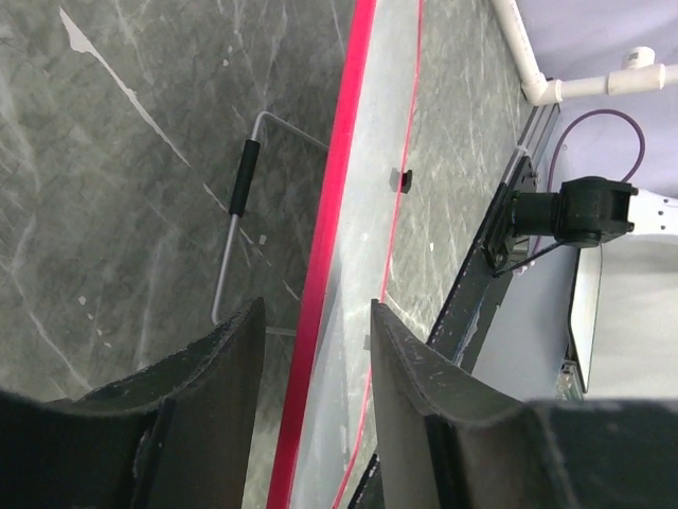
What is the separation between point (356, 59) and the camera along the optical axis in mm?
139

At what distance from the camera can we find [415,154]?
0.482 m

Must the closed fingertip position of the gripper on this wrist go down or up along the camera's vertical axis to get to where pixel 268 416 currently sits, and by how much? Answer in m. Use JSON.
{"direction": "down", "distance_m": 0.105}

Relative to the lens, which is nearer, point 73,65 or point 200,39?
point 73,65

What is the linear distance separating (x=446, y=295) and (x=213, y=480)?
0.496 meters

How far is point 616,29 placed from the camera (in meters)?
0.675

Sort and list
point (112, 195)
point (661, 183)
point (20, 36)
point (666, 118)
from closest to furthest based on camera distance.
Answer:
1. point (20, 36)
2. point (112, 195)
3. point (666, 118)
4. point (661, 183)

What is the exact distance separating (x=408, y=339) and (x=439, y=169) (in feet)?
1.458

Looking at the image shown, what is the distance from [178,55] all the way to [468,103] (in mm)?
395

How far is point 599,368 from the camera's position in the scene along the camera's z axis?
61.98 inches

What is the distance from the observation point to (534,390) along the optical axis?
829mm

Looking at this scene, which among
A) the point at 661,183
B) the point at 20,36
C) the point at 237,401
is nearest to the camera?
the point at 237,401

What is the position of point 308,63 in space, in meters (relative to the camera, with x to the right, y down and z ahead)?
(-0.024, -0.150, 0.358)

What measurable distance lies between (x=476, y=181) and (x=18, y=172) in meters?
0.506

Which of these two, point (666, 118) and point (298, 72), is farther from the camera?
point (666, 118)

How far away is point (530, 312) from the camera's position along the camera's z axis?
78.1 cm

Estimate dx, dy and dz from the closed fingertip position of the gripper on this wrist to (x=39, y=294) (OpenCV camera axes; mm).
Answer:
(-144, 2, 78)

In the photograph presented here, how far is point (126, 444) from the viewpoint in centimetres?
4.9

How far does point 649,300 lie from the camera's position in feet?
4.290

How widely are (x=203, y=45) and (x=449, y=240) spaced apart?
361 millimetres

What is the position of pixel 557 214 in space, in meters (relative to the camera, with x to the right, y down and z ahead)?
(0.297, -0.054, 0.620)

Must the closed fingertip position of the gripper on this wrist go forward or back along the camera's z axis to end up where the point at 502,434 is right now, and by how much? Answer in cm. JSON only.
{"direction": "back", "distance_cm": 11.1}

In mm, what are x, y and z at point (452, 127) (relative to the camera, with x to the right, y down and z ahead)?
(134, -149, 540)

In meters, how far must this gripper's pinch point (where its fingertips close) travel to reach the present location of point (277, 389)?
0.228

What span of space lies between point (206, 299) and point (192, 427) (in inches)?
9.45

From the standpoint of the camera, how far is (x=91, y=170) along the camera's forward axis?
0.243 m

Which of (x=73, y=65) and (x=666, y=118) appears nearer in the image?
(x=73, y=65)
